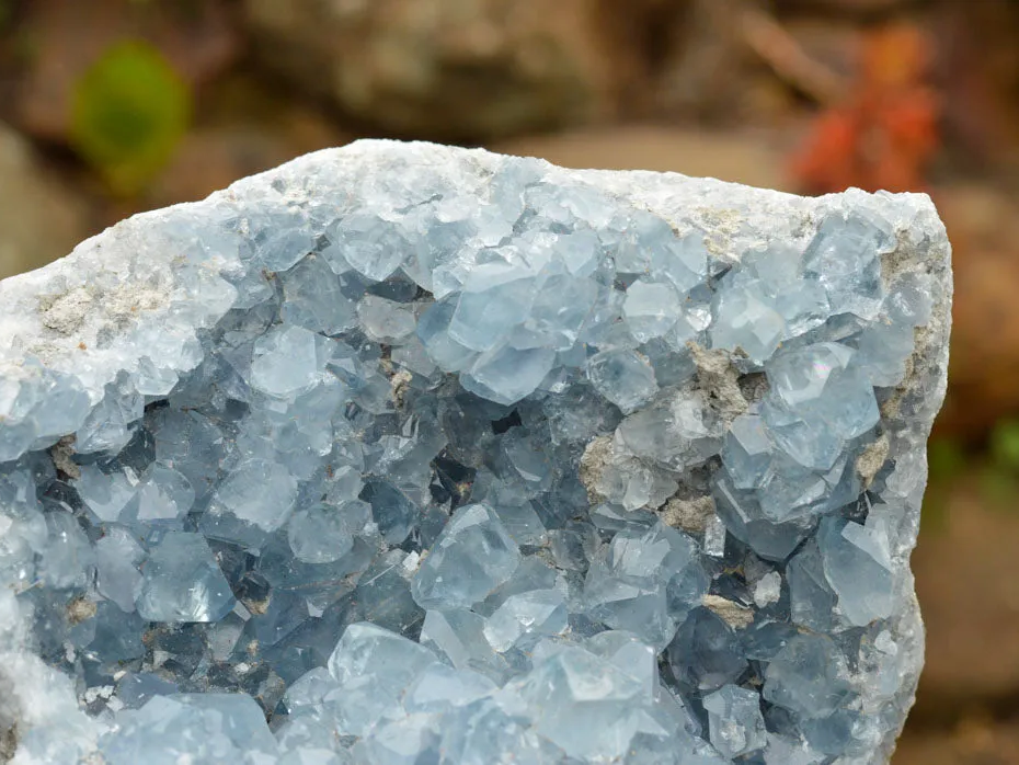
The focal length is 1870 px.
Camera distance of the green leaf at column 129, row 115? About 41.5 centimetres.
Camera distance of the translucent crystal at column 466, row 560? About 23.3 centimetres.
How far does the translucent crystal at column 466, row 560 sit from the green leaf at column 129, row 115? About 21.1 centimetres.
Determine whether the green leaf at column 129, row 115 is narrower than 6 centimetres. Reply YES or NO. YES.
